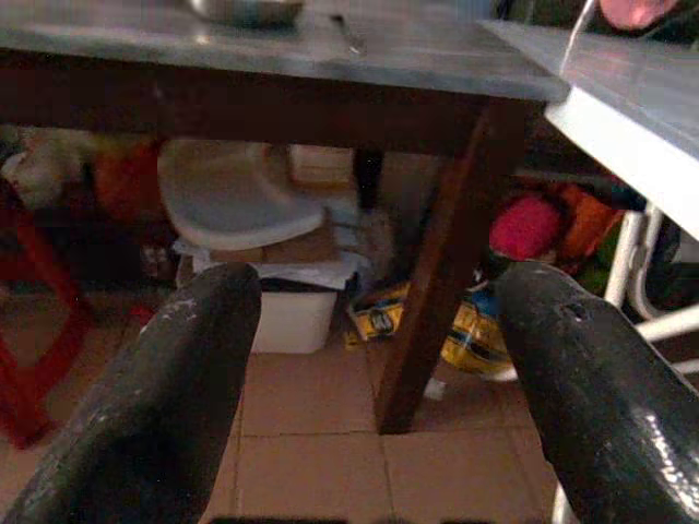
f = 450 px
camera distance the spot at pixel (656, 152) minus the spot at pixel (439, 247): -10 inches
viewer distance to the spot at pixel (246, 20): 16 inches
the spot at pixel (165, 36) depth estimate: 14 inches
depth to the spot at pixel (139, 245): 37 inches
